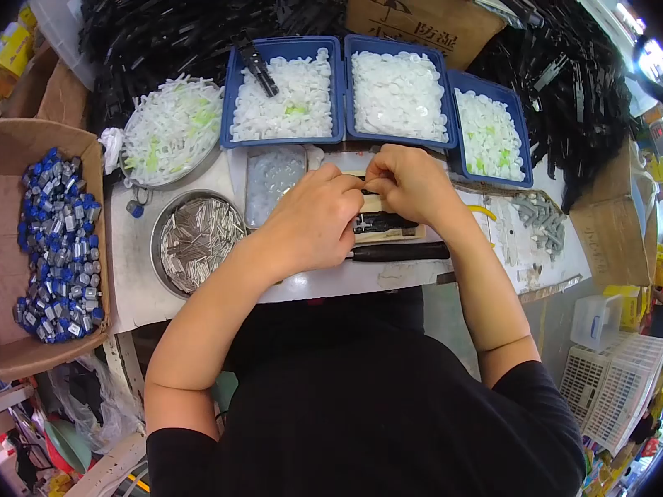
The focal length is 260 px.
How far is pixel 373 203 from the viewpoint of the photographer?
0.987 feet

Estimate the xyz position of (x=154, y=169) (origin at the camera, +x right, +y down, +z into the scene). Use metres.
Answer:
(-0.235, -0.107, 0.269)

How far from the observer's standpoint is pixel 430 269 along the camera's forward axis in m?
0.321

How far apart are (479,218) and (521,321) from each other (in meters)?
0.162

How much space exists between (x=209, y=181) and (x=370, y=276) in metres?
0.249

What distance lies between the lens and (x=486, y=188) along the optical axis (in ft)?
1.042

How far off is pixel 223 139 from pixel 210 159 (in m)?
0.047

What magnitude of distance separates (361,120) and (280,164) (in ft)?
0.385

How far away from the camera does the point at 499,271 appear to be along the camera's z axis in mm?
250

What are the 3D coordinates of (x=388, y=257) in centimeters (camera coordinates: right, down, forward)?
(7.1, 1.1, 31.2)

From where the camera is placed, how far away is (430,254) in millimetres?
320

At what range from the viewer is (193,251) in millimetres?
295

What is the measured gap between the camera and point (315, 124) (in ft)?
0.929

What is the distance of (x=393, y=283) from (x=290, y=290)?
0.130 m

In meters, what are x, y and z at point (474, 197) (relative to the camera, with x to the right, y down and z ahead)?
(0.216, -0.077, 0.338)

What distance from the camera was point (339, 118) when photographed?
0.886 ft

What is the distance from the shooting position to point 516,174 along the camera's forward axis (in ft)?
0.974
